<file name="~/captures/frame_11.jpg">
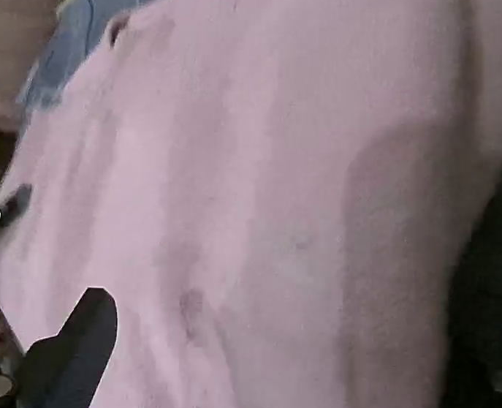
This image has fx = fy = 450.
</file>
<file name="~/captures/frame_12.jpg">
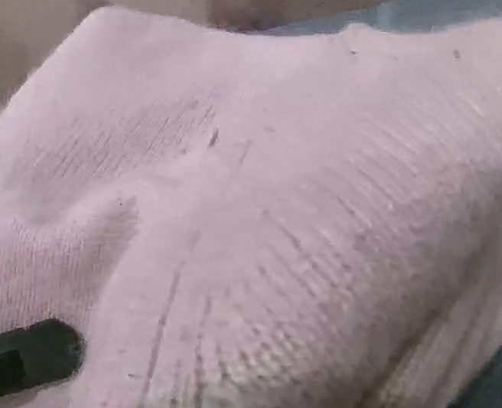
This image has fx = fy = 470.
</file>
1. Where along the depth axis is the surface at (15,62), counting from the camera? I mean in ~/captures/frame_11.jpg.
71.6cm.
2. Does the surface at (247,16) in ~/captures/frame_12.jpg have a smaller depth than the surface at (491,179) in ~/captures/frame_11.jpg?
No.
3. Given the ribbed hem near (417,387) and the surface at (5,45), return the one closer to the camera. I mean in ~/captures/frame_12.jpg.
The ribbed hem near (417,387).
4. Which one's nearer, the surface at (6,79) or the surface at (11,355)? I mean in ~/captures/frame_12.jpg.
The surface at (11,355).
